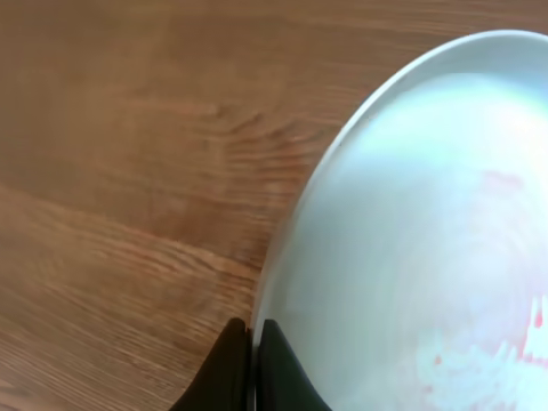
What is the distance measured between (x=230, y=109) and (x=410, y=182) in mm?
224

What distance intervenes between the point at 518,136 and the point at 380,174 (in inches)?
2.12

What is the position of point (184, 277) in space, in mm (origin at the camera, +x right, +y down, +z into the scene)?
(-74, 60, 302)

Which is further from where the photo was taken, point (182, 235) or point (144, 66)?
point (144, 66)

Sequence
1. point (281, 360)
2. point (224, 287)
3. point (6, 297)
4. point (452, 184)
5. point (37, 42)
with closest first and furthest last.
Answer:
point (281, 360), point (452, 184), point (224, 287), point (6, 297), point (37, 42)

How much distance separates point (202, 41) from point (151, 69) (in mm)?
56

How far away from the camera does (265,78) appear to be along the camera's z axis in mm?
322

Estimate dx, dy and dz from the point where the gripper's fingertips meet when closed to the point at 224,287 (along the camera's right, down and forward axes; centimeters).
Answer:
(-3.3, 3.1, 19.9)

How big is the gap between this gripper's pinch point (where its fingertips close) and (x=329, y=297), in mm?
29

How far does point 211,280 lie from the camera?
0.974 ft

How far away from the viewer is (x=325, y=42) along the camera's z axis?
1.043ft

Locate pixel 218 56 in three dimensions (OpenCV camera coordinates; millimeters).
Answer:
(-51, -136, 335)

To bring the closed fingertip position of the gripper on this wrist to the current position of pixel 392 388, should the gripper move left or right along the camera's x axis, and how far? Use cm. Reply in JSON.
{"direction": "right", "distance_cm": 4.5}

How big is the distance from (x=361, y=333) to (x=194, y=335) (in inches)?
8.16

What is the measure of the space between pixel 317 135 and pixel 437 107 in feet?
0.588

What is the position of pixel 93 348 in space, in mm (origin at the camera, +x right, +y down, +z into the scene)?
(-154, 122, 305)

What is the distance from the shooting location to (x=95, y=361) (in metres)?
0.303

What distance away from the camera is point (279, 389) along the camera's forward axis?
6.0cm

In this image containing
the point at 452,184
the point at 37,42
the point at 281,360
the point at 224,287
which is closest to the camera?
the point at 281,360

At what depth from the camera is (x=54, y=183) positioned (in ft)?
1.128

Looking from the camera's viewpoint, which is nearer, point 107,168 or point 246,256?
point 246,256

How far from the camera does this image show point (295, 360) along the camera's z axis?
7.1 cm

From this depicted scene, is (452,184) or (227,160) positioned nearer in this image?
(452,184)

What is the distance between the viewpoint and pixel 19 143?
36.1cm

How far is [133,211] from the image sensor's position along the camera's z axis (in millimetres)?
322

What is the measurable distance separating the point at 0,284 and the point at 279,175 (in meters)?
0.283

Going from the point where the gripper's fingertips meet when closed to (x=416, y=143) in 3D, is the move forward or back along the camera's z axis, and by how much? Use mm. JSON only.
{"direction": "forward", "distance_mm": 34}
